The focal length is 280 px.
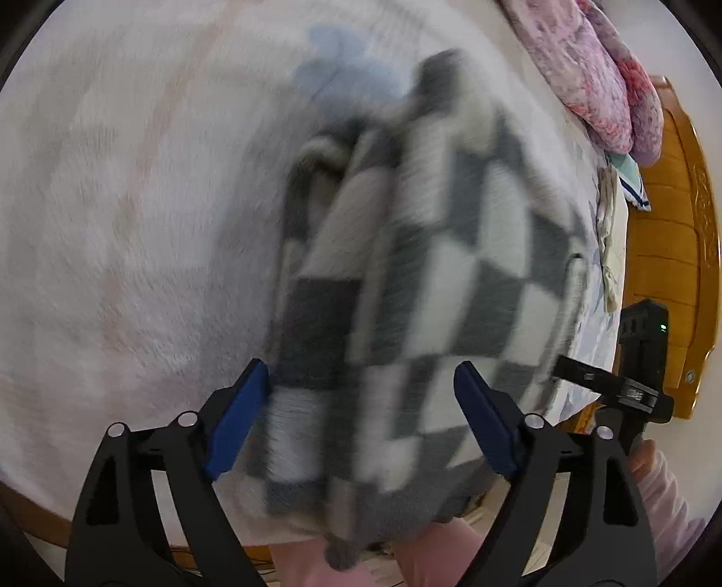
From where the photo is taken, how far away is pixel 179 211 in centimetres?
11.0

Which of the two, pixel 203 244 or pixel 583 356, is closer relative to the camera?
pixel 203 244

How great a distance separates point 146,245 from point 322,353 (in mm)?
100

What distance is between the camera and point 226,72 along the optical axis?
0.345ft

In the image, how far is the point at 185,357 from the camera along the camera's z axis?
119 mm

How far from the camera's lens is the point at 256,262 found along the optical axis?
0.134m

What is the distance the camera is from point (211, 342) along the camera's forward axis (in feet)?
0.413

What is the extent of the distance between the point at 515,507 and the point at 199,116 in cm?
19.3

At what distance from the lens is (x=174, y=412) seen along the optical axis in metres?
0.116

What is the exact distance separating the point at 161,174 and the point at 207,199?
30 millimetres

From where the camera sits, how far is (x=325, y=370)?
11.4cm

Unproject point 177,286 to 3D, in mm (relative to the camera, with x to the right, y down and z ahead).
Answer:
(-89, -4, 114)

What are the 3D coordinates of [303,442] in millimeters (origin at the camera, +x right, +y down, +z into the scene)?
(-27, 70, 115)

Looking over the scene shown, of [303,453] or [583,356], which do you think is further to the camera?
[583,356]

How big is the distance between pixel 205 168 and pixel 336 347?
4.28 inches

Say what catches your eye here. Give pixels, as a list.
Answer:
- pink quilt [600, 77]
- wooden headboard [673, 253]

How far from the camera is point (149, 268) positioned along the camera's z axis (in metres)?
0.105
